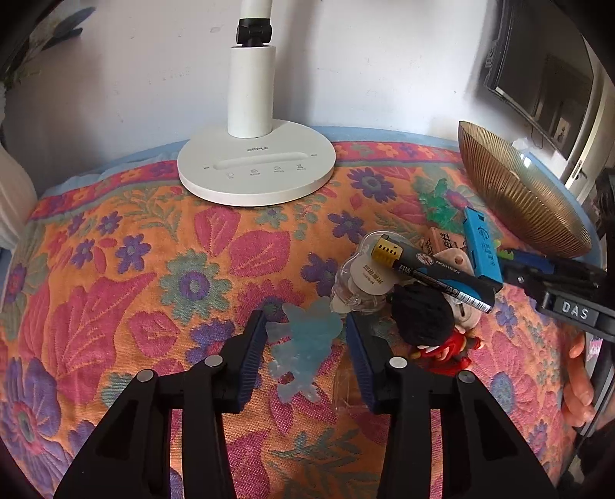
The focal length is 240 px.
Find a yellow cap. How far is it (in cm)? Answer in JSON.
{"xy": [385, 251], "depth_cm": 12.1}
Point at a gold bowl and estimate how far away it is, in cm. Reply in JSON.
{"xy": [492, 174], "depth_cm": 16.9}
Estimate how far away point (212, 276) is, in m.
0.13
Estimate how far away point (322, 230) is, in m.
0.16
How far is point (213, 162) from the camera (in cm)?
17.8
